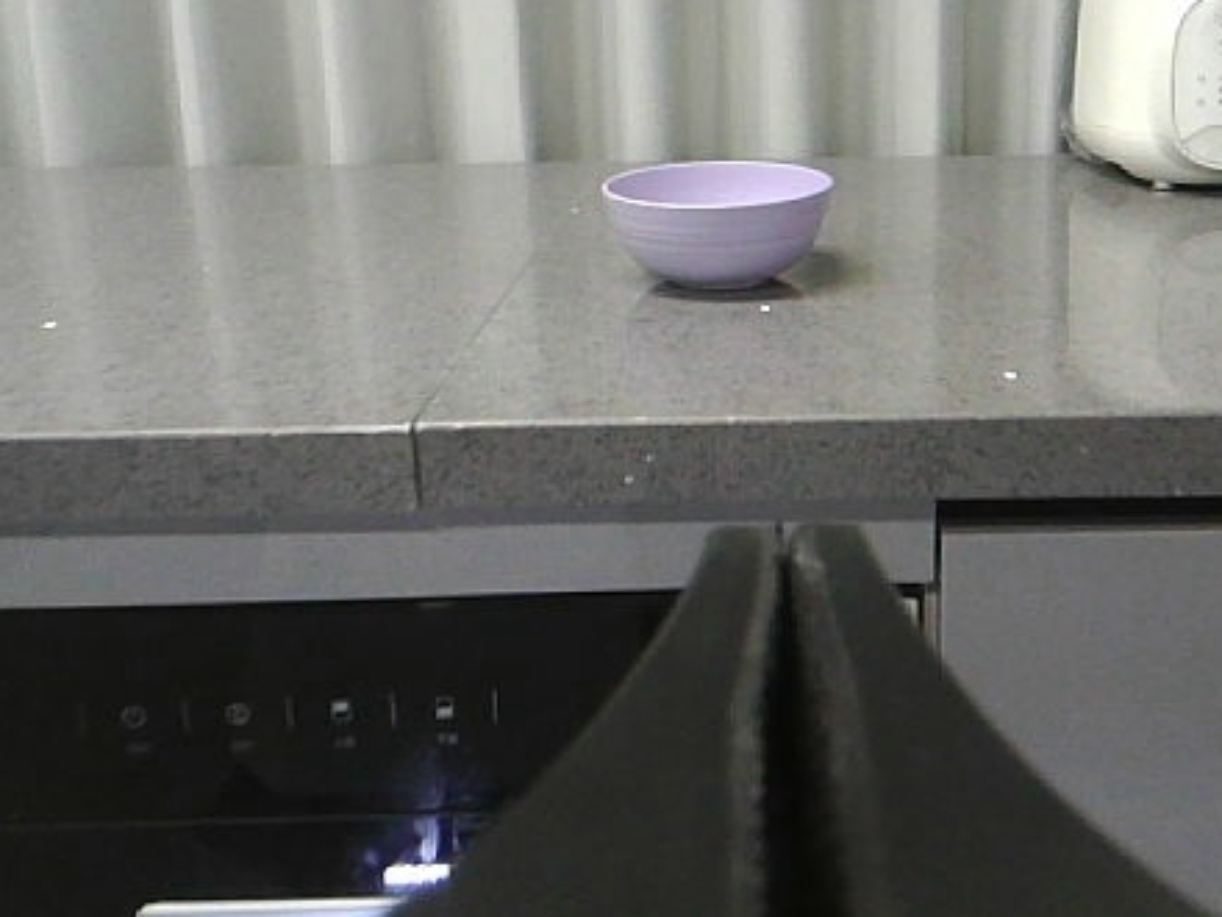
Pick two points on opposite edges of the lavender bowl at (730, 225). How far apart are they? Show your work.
Real size ~ 11.5 cm
Endpoints: (612, 225), (817, 225)
Size in pixels = 817 - 612 = 205 px
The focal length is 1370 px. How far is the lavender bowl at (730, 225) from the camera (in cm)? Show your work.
Distance from the camera = focal length * real size / size in pixels = 1370 * 11.5 / 205 = 76.9 cm
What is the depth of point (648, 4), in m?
1.166
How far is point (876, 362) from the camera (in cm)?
65.3
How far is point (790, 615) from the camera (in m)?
0.100
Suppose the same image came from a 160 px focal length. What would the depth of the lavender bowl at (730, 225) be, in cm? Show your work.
Distance from the camera = focal length * real size / size in pixels = 160 * 11.5 / 205 = 9.0 cm
